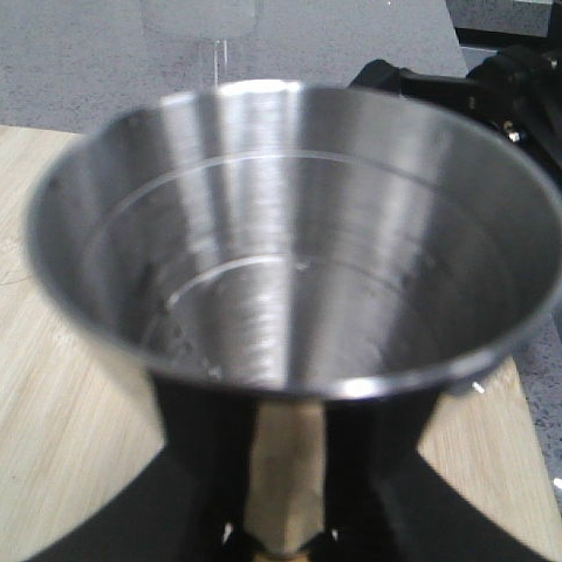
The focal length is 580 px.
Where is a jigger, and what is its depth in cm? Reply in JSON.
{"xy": [302, 258], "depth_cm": 11.7}
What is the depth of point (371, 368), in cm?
11.8
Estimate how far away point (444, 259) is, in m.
0.100
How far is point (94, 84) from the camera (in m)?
0.430
